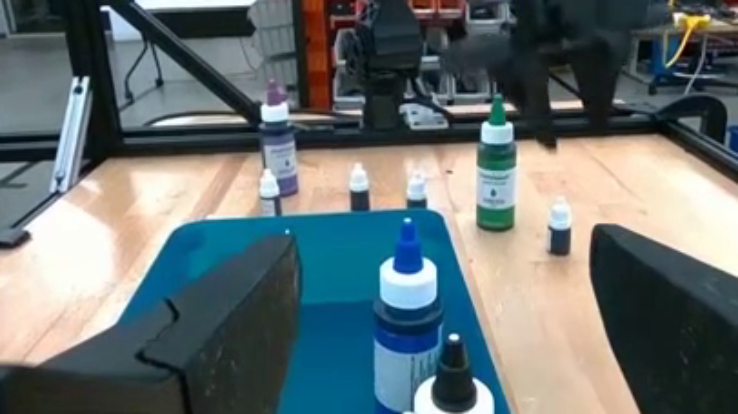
Input: Would the jaws have to travel up or down in the wrist-cam image to be aimed directly at the blue bottle seen at (408,307)?
Output: down
Input: State the lateral offset of the blue bottle seen at (408,307) with respect to the gripper tips.
Output: left by 0.3 centimetres
Input: How far does the arm still need to advance before the fingertips are even with the blue bottle seen at (408,307)?
Output: 12.8 centimetres
